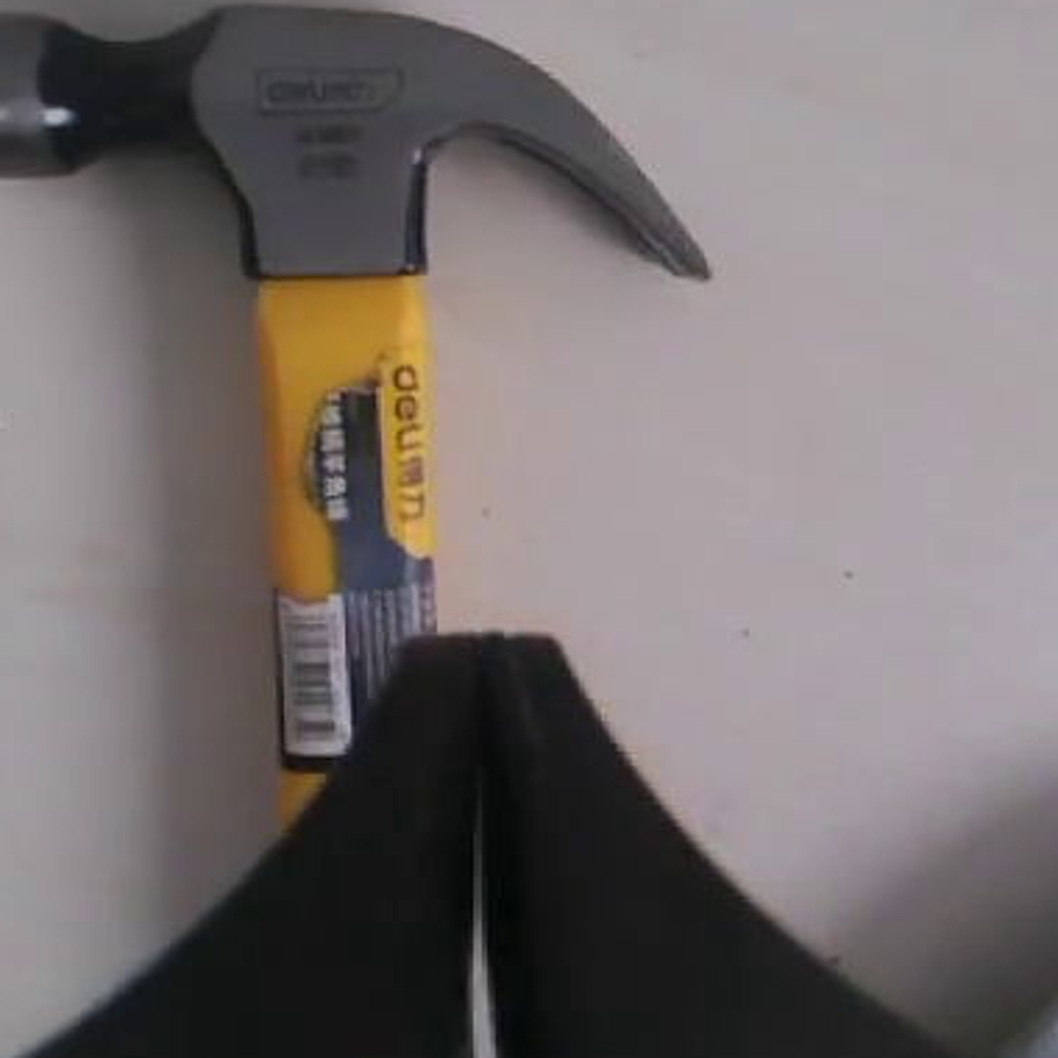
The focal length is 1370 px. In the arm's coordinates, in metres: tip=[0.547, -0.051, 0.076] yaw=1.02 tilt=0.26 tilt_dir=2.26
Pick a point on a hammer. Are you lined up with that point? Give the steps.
Hammer: pixel (321, 293)
Spot straight below the gripper: (440, 525)
Error right in the image ≈ -0.017 m
Error up in the image ≈ 0.034 m
Image right, in the arm's axes = (cos(yaw), sin(yaw)) = (cos(1.02), sin(1.02)) = (0.523, 0.852)
Image up, in the arm's axes = (-sin(yaw), cos(yaw)) = (-0.852, 0.523)
Move = error right · image right + error up · image up = -0.017 · (0.523, 0.852) + 0.034 · (-0.852, 0.523) = (-0.038, 0.003) m
Goal = tip + move = (0.547, -0.051) + (-0.038, 0.003) = (0.509, -0.048) m
Distance to move = √((-0.038)² + 0.003²) = 0.038 m
Lined up (within 0.02 m)? 0.038 ≥ 0.02, so no
